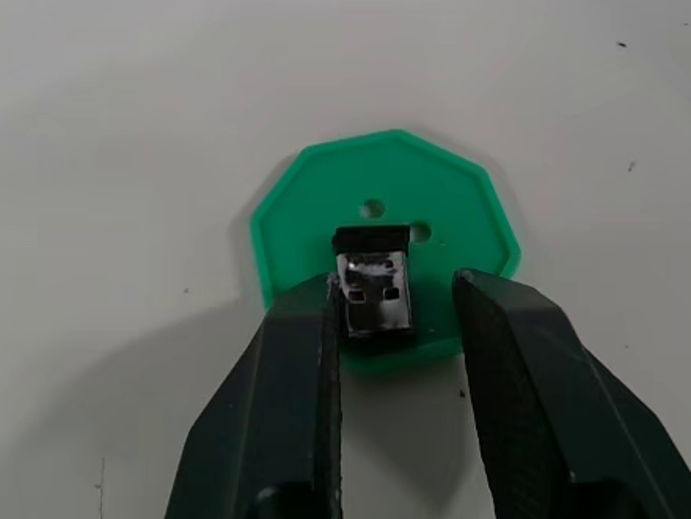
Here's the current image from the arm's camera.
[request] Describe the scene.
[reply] A small USB dongle with a metal plug and black end sits on a flat green polygonal piece with small holes in it. The green piece rests on a pale surface marked with a few dark specks. Two dark gripper fingers reach in from the bottom of the view.
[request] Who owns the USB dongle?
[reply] I can't tell who owns it from a photo.
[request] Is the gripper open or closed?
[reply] It's open.
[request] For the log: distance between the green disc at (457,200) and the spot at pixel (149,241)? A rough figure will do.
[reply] Roughly 60 mm.
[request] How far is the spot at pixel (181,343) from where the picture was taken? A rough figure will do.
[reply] Roughly 109 mm.
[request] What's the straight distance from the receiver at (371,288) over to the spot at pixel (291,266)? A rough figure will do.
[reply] Roughly 17 mm.
